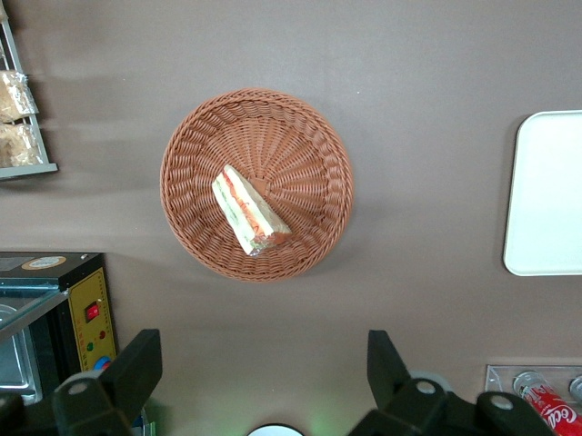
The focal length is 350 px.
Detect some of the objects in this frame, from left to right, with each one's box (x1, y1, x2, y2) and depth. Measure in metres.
packaged bread: [0, 124, 43, 167], 0.546 m
black toaster oven: [0, 252, 116, 403], 0.513 m
round wicker basket: [161, 88, 353, 282], 0.554 m
wrapped sandwich: [212, 165, 291, 256], 0.480 m
white tray: [504, 111, 582, 276], 0.573 m
red soda can: [513, 372, 582, 436], 0.619 m

